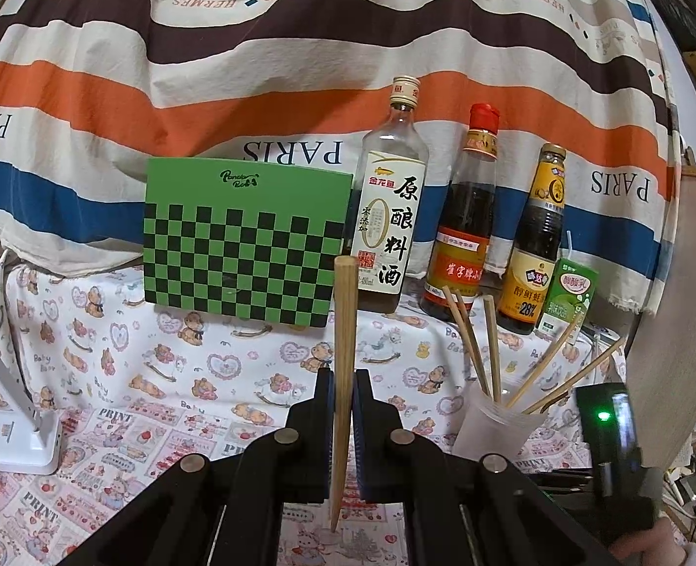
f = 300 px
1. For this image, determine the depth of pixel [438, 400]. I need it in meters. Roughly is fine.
0.33m
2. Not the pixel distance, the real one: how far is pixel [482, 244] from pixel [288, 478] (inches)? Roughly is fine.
12in
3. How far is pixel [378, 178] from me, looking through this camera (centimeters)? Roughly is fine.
28cm
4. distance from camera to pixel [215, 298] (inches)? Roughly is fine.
10in
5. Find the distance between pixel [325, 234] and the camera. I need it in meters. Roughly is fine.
0.24m
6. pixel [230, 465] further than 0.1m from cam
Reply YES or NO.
NO
